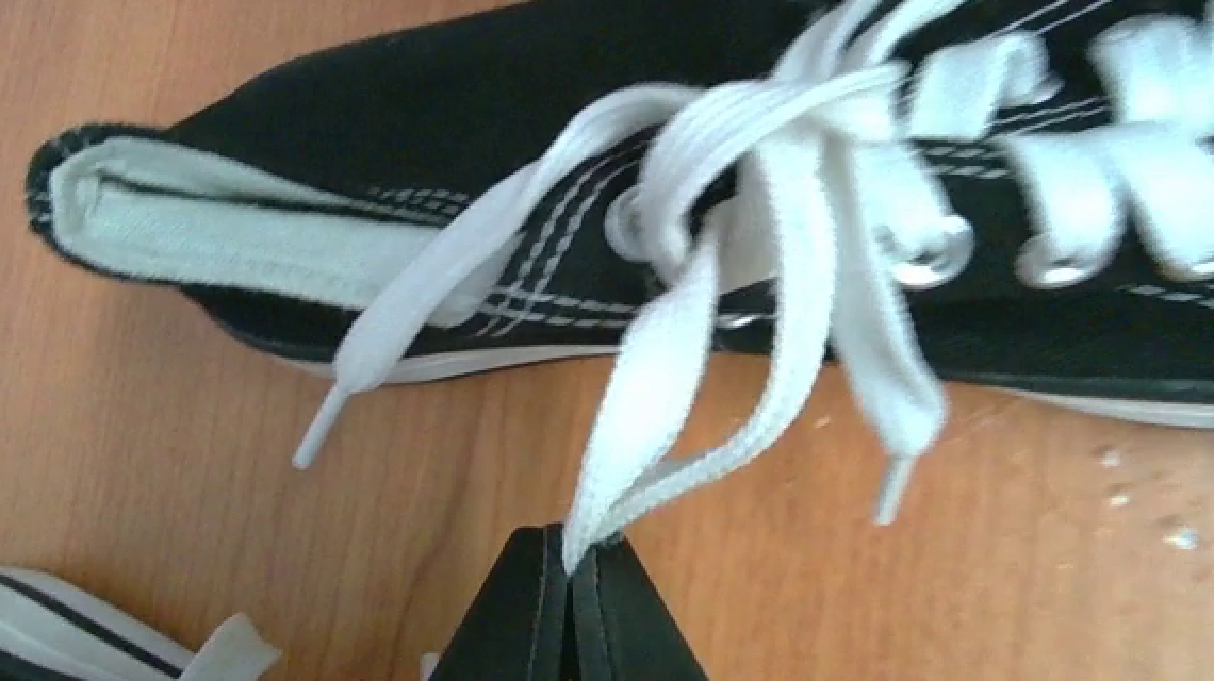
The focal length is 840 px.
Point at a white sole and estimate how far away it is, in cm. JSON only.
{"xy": [35, 633], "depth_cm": 15.9}
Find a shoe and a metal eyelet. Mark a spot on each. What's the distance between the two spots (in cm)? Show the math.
Shoe: at (978, 181), depth ≈ 9.8 cm
Metal eyelet: at (925, 271), depth ≈ 9.8 cm
Offset across the image ≈ 1.2 cm
Depth offset = 9.8 - 9.8 = 0.0 cm
Straight-line distance = √(offset across the image² + depth offset²) = √(1.2² + 0.0²) = 1.2 cm
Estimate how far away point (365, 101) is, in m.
0.146
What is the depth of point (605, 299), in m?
0.112
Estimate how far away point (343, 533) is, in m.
0.169
